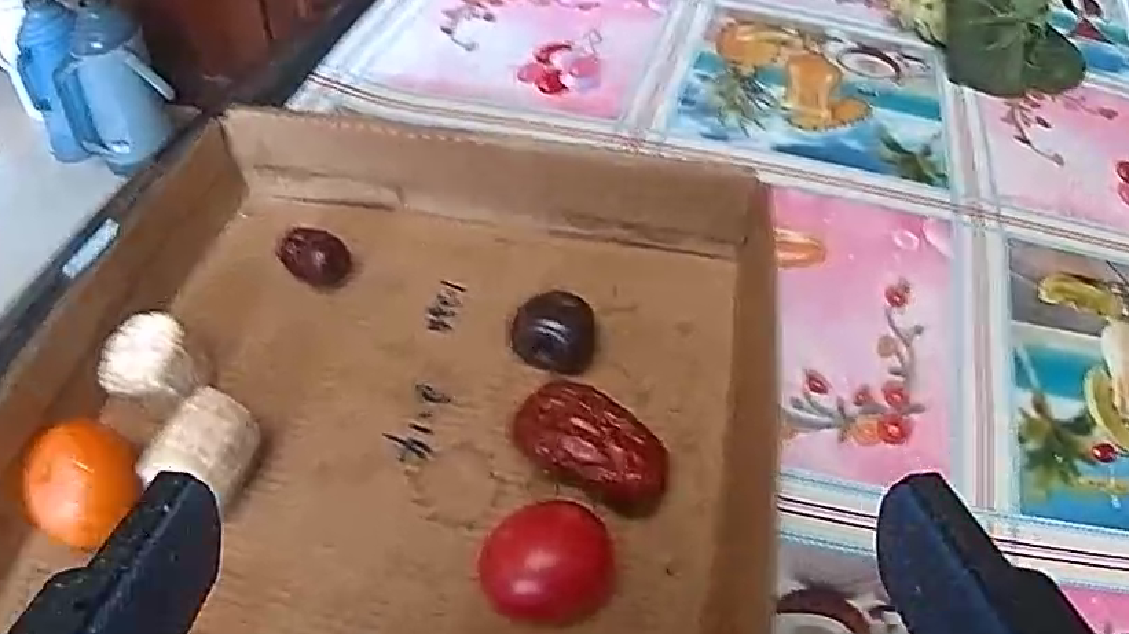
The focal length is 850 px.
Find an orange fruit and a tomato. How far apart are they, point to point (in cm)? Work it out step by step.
Orange fruit: at (76, 482), depth ≈ 19.5 cm
Tomato: at (550, 557), depth ≈ 18.8 cm
Gap in the image plane ≈ 12.8 cm
Depth gap = 19.5 − 18.8 = 0.7 cm
Straight-line distance = √(gap in the image plane² + depth gap²) = √(12.8² + 0.7²) = 12.8 cm
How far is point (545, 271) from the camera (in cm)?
29.3
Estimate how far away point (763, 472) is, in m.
0.198
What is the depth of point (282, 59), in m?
0.402
